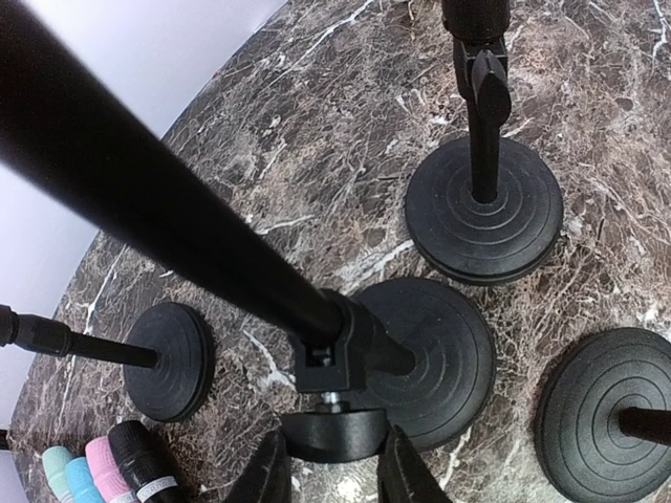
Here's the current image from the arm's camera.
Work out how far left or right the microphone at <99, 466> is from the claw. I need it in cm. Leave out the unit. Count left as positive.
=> +20.6
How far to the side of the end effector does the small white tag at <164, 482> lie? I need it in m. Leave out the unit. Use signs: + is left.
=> +0.132
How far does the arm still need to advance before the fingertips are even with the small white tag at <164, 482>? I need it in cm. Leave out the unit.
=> 6.9
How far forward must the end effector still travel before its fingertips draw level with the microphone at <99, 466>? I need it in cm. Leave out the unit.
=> 7.5
